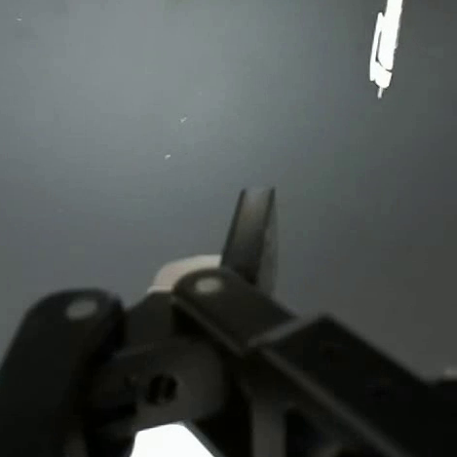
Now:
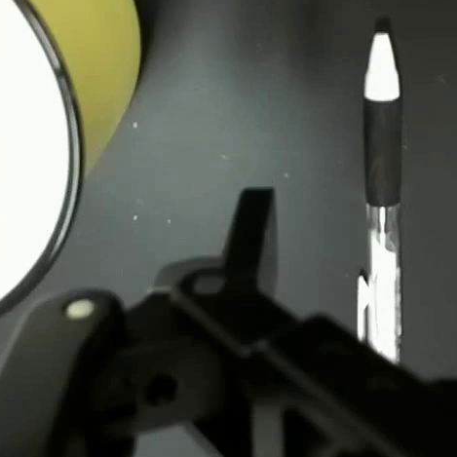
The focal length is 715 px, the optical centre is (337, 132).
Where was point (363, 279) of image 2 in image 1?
[380, 17]
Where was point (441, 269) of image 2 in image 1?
[421, 18]
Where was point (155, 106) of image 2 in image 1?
out of view
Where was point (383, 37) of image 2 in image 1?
out of view
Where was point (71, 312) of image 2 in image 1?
on the gripper
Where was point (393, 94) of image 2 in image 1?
out of view
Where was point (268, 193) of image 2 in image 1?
on the gripper
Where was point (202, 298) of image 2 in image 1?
on the gripper
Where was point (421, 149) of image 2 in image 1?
out of view
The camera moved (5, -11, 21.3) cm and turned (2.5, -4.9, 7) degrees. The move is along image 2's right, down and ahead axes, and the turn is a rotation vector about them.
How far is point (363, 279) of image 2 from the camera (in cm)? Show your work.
Match in image 1: (380, 17)
Lens distortion: small
With the camera's turn undone = (380, 17) rotated by (-2.5, 4.9, -7) degrees = (429, 40)
Parallax in y = 40 − 279 = -239 px
Pixels from centre = 40 − 132 = -92 px
Depth = (focal length × move down − pixels from centre × move ahead) / parallax = (715 × (-11) − (-92) × 21.3) / (-239) = (-7865 − (-1959.6)) / (-239) = -5905.4 / (-239) = 24.7 cm
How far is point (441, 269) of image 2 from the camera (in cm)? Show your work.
Match in image 1: (421, 18)
Lens distortion: small
With the camera's turn undone = (421, 18) rotated by (-2.5, 4.9, -7) degrees = (470, 35)
Parallax in y = 35 − 269 = -234 px
Pixels from centre = 35 − 132 = -97 px
Depth = (focal length × move down − pixels from centre × move ahead) / parallax = (715 × (-11) − (-97) × 21.3) / (-234) = (-7865 − (-2066.1)) / (-234) = -5798.9 / (-234) = 24.8 cm
